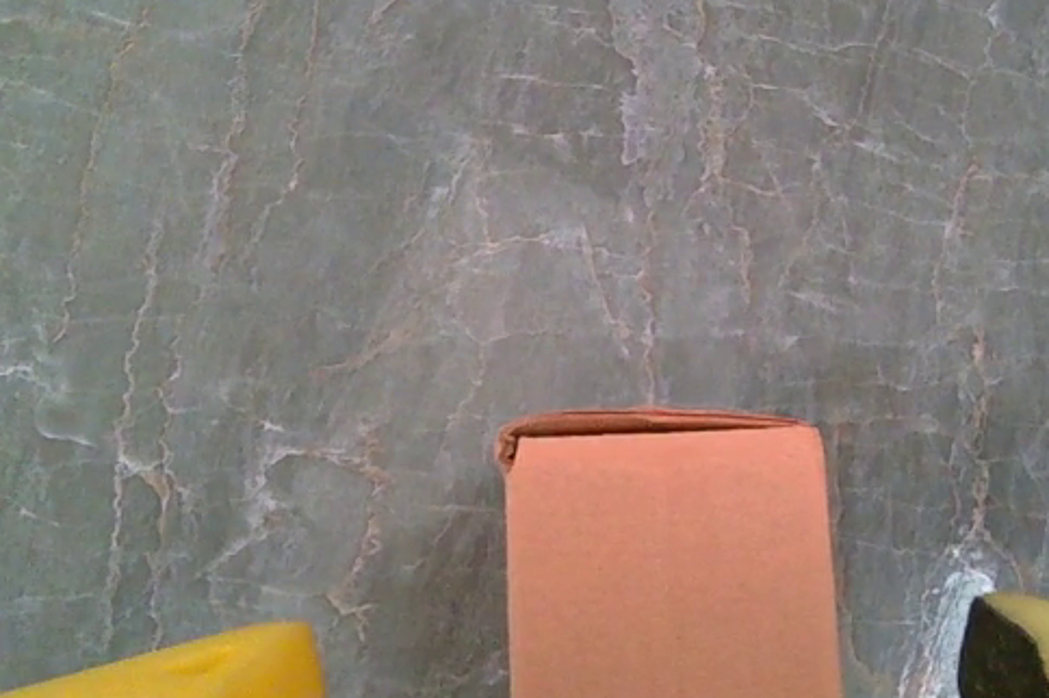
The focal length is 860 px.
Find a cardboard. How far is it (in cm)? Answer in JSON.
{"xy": [677, 696], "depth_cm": 10.3}
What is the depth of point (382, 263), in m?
0.211
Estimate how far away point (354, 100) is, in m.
0.219
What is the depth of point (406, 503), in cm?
20.0
